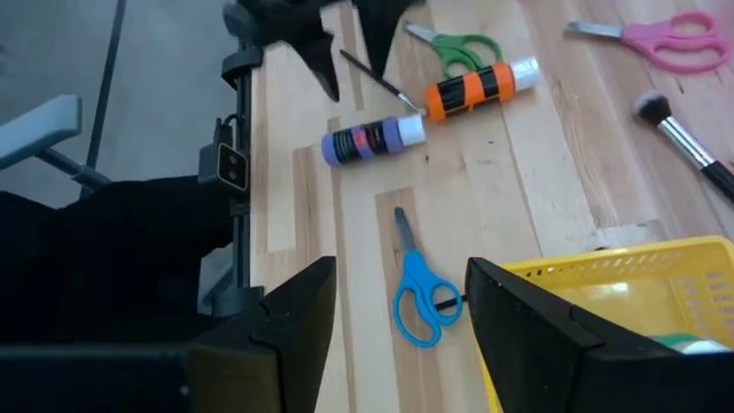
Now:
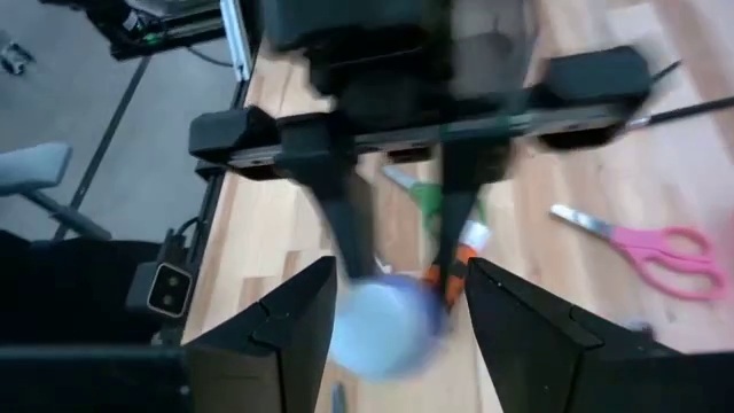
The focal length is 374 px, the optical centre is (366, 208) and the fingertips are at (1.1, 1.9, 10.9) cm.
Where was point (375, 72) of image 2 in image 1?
out of view
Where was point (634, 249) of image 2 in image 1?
[644, 41]
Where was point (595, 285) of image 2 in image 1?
[610, 81]
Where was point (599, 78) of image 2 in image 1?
out of view
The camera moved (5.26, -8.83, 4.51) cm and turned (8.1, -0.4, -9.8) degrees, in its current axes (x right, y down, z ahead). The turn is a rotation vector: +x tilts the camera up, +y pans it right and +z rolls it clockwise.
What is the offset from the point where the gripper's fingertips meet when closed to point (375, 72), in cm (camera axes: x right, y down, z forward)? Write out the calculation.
Same point in image 1: out of view, so can't triangulate
Estimated depth ≈ 13.6 cm
Right of the camera = (x - centre x) · depth / focal length = (375 - 366) · 13.6 / 374 = 0.3 cm
Down from the camera = (y - centre y) · depth / focal length = (72 - 208) · 13.6 / 374 = -4.9 cm
From the fingertips = (right, down, depth) - fingertips = (0.3, -4.9, 13.6) - (1.1, 1.9, 10.9) = (-0.8, -6.8, 2.7) cm
Would closing now pinch that exact spot? no
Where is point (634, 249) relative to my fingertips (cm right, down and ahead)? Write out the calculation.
Same point in image 1: (644, 41)
Lens distortion: small
Corrected for the turn = (644, 41) rotated by (-8.1, 0.4, 9.8) degrees = (655, 147)
Disparity in y = 147 - 249 = -102 px
Pixels from centre = 147 - 208 = -61 px
Depth = (focal length · move down - pixels from centre · move ahead) / disparity = (374 · (-8.83) - (-61) · 4.51) / (-102) = (-3302.42 - (-275.11)) / (-102) = -3027.31 / (-102) = 29.7 cm
Right of the camera ≈ 21.6 cm
Down from the camera ≈ 3.3 cm
From the fingertips = (right, down, depth) - fingertips = (21.6, 3.3, 29.7) - (1.1, 1.9, 10.9) = (20.5, 1.4, 18.8) cm
Would closing now pinch that exact spot? no
